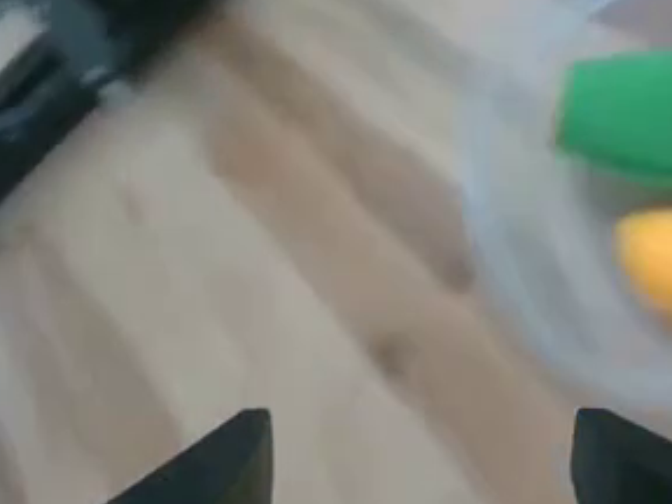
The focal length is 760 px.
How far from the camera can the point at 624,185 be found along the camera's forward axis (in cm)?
29.6

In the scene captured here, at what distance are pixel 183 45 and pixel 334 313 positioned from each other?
0.235 metres

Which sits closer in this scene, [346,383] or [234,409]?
[346,383]

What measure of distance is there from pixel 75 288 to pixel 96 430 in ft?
0.302

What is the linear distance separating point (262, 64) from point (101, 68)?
0.345 feet

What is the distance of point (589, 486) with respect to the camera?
9.8 centimetres

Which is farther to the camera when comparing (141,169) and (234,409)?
(141,169)

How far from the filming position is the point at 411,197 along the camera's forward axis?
1.138 feet

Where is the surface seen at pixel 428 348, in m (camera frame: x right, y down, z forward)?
(0.038, 0.040, 0.308)

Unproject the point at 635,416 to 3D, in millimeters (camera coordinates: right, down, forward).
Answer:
(105, 57, 259)

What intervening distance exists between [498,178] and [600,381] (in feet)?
0.342

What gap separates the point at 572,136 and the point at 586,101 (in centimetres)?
1.3

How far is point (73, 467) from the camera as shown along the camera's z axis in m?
0.368

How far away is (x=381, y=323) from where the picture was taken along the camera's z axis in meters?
0.324

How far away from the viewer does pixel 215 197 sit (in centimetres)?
40.8

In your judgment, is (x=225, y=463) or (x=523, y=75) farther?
(x=523, y=75)

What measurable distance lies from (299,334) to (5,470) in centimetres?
17.9

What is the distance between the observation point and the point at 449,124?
1.167ft

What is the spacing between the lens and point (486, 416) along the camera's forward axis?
0.283 metres

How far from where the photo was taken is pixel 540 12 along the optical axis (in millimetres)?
361

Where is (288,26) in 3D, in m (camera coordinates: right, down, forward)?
(-0.027, -0.128, 0.445)

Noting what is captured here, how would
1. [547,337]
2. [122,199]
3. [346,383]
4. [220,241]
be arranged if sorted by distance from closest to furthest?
[547,337]
[346,383]
[220,241]
[122,199]

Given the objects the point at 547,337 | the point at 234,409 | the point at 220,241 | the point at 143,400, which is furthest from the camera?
the point at 220,241
